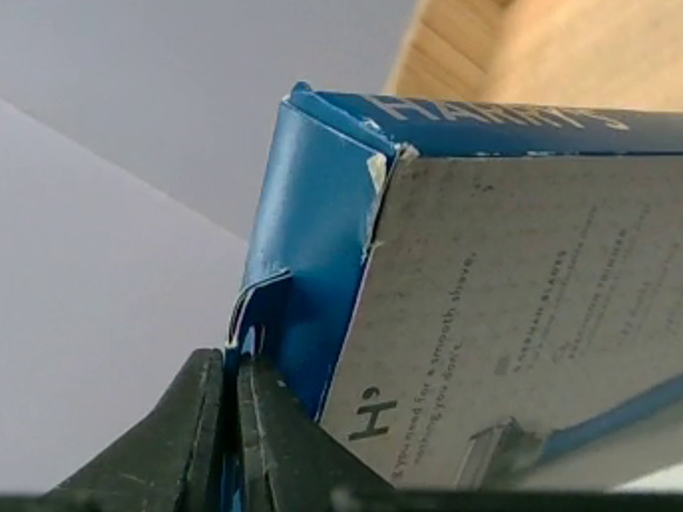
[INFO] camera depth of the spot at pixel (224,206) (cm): 90.2
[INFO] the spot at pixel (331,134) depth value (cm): 12.9
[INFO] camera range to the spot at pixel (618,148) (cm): 15.8
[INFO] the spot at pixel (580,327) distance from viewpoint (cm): 17.7
